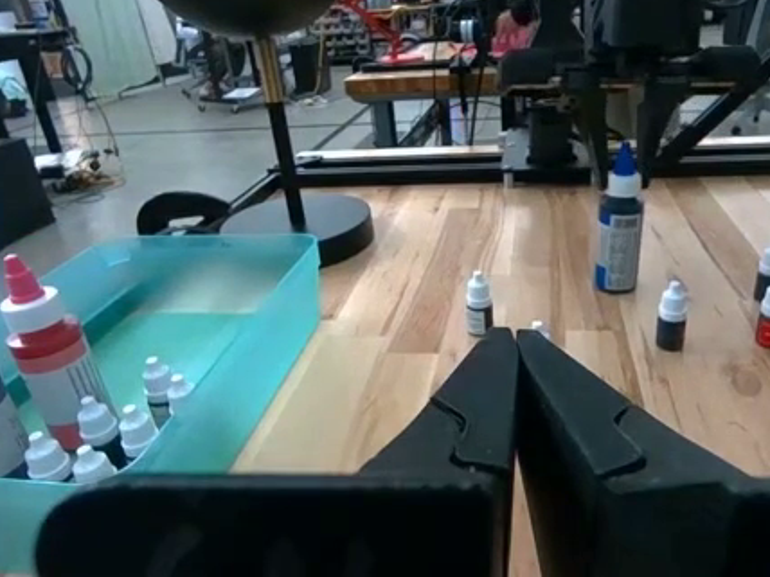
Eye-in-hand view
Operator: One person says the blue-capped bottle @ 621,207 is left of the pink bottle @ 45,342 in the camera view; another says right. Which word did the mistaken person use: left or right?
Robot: Left.
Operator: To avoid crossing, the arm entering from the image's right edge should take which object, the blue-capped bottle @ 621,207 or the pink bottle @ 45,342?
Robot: The blue-capped bottle.
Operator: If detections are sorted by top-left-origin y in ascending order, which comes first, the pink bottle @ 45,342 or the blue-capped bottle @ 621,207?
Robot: The blue-capped bottle.
